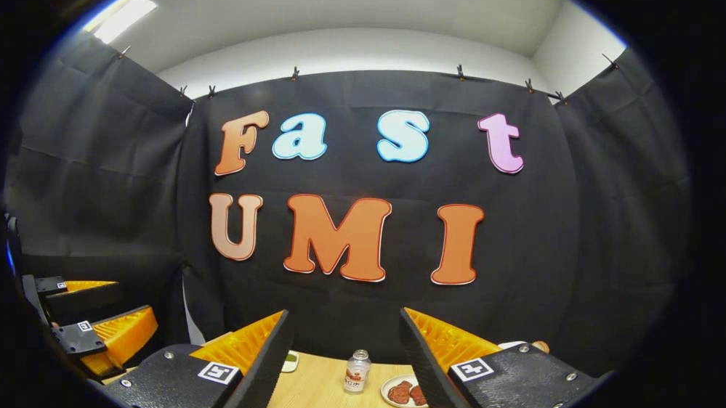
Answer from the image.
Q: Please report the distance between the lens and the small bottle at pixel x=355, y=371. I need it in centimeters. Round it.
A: about 42 centimeters
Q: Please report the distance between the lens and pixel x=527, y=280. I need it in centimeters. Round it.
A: about 62 centimeters
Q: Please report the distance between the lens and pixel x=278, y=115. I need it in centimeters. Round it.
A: about 82 centimeters
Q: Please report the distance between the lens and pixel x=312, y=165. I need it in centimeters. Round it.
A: about 78 centimeters
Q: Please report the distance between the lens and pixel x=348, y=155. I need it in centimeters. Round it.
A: about 77 centimeters
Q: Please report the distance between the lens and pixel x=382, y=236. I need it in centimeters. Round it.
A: about 71 centimeters
